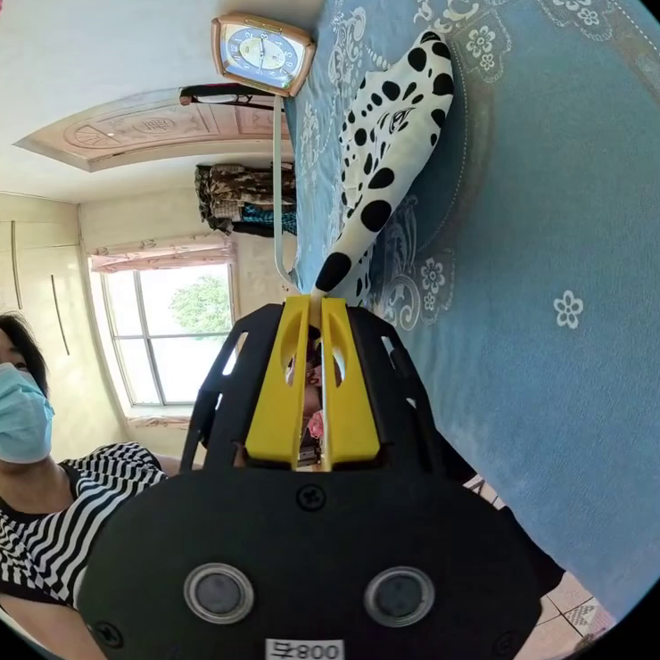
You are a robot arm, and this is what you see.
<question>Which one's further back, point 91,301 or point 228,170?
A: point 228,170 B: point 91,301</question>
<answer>B: point 91,301</answer>
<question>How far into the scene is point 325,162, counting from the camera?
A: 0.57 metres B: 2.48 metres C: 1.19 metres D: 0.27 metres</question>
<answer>A: 0.57 metres</answer>
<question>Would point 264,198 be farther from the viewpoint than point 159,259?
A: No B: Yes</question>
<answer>A: No</answer>
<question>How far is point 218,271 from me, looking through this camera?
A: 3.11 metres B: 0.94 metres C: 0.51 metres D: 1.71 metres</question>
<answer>A: 3.11 metres</answer>
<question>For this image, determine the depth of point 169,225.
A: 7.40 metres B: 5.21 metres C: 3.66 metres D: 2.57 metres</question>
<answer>D: 2.57 metres</answer>
